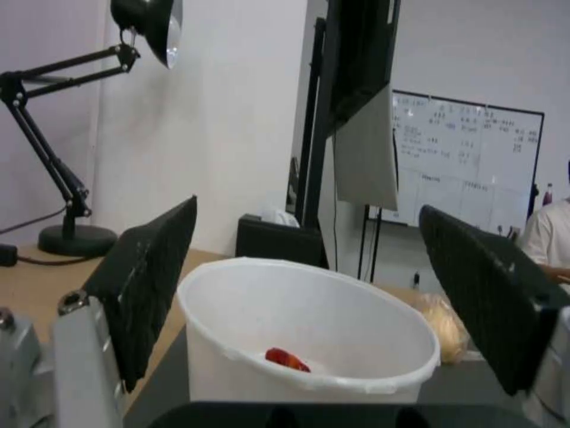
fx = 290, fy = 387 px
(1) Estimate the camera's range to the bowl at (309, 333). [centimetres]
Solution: roughly 35.8cm
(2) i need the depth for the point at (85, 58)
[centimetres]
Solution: roughly 59.7cm
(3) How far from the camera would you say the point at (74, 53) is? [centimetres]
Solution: roughly 76.2cm
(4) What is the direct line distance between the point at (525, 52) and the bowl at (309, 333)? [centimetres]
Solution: roughly 352.7cm
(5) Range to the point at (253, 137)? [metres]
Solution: roughly 0.787m
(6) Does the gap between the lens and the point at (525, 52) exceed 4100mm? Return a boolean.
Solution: false
